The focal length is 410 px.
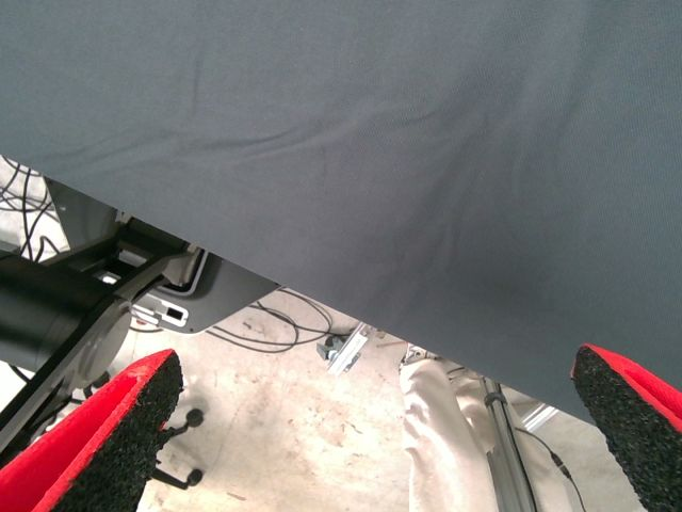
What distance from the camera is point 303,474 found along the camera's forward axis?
77.32 inches

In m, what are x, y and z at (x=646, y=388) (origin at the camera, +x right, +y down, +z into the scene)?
(0.059, 0.024, 0.079)

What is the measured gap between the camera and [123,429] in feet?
0.235

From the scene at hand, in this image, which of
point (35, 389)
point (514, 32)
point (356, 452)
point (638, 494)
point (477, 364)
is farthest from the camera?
point (356, 452)

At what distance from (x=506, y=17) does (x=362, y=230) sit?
12.8 cm

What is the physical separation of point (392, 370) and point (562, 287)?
4.493 ft

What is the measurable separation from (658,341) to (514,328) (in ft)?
0.308

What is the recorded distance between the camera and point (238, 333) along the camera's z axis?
153.7 centimetres

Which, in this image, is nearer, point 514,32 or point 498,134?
point 514,32

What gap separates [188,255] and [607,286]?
790 millimetres

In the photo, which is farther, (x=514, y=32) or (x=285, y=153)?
(x=285, y=153)

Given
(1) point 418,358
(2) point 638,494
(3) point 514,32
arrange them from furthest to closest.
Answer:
(1) point 418,358 > (3) point 514,32 > (2) point 638,494

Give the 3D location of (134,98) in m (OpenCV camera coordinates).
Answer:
(-0.112, -0.088, 0.218)

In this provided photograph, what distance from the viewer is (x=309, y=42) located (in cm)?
20.0

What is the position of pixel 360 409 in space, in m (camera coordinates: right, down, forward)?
(0.071, 0.602, 1.691)

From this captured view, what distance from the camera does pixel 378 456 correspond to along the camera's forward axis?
1.852 metres

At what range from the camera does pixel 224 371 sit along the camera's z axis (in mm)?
1646

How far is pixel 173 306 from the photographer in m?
1.019

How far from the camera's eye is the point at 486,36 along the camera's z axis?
0.632 ft

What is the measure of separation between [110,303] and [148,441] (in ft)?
1.676

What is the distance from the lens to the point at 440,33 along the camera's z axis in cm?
19.4

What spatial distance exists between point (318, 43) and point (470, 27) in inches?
2.86

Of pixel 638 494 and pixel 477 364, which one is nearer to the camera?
pixel 638 494
